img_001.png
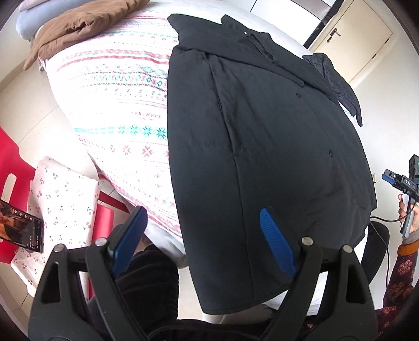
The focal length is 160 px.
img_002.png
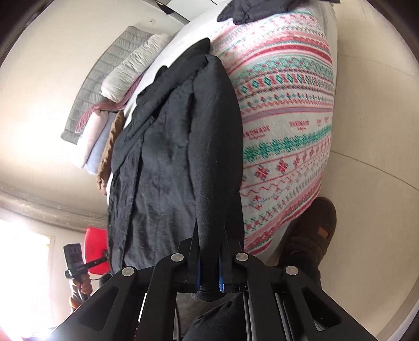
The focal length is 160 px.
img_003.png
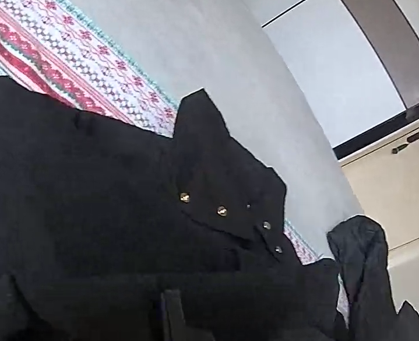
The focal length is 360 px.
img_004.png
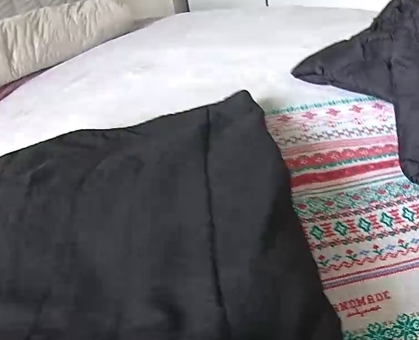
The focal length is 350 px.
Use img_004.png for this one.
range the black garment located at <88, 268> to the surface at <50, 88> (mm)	851
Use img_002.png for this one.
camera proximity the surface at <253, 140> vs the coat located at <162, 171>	surface at <253, 140>
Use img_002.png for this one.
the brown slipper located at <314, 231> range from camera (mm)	360
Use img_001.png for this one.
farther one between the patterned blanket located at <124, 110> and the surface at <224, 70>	surface at <224, 70>
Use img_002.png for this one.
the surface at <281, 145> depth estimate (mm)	183
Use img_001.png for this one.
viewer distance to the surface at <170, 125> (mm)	170
